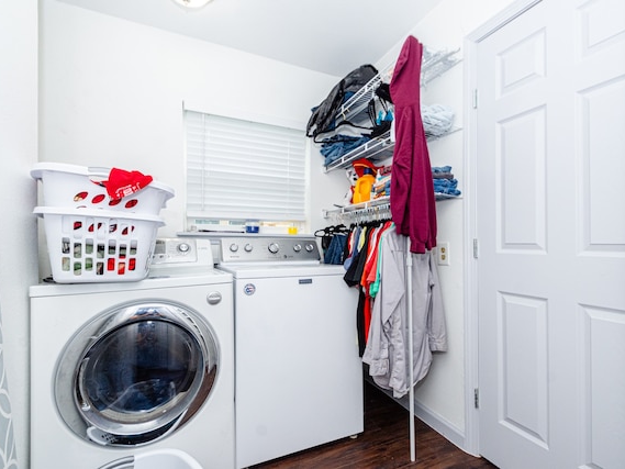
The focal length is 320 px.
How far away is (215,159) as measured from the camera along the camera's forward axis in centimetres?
230

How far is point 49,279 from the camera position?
1371 millimetres

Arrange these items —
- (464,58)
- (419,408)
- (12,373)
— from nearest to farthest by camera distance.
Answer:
(12,373), (464,58), (419,408)

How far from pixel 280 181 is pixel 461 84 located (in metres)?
1.38

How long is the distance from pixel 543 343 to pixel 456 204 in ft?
2.50

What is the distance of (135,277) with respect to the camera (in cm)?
130

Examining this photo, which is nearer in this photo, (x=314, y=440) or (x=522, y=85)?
(x=522, y=85)

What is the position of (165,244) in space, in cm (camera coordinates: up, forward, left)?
(-5, 177, 80)

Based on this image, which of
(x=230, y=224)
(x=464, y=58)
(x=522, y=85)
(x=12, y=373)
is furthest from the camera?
(x=230, y=224)

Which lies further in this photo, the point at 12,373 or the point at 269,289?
the point at 269,289

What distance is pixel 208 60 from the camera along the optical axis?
88.2 inches

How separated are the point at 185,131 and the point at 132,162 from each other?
0.40 meters

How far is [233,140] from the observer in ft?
7.72

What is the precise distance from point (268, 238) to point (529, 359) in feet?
5.12

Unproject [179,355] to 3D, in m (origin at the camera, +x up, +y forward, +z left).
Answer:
(-0.53, 1.42, 0.58)

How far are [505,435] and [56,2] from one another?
332 cm

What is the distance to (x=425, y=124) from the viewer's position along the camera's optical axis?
1650 millimetres

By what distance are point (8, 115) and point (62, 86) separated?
1.05m

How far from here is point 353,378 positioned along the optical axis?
67.9 inches

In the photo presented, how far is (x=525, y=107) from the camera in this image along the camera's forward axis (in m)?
1.35

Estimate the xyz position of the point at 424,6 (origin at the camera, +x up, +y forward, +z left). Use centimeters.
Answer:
(133, 182, -66)

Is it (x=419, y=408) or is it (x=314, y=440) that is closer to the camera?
(x=314, y=440)

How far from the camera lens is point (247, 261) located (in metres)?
2.03
